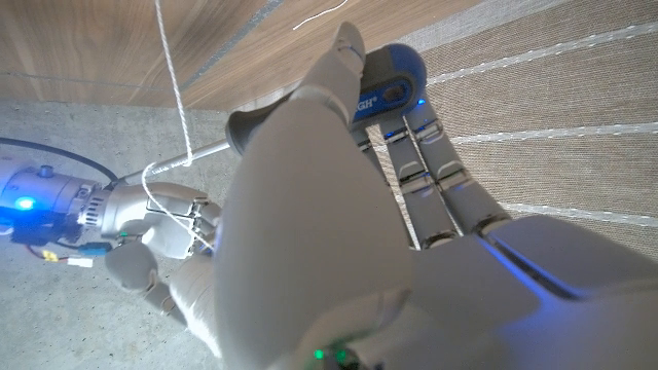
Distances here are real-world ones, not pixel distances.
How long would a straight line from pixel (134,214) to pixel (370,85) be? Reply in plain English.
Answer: From pixel (134,214) to pixel (370,85) it is 30.6 centimeters.
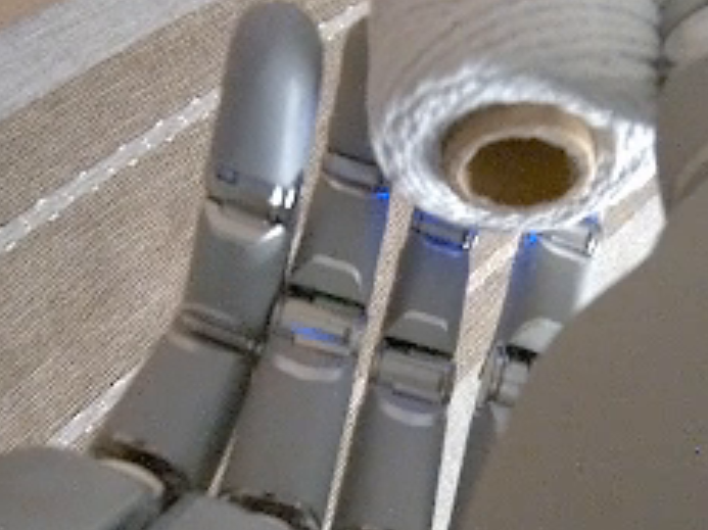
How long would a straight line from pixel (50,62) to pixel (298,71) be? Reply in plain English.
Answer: From pixel (50,62) to pixel (298,71) it is 39.4 centimeters.
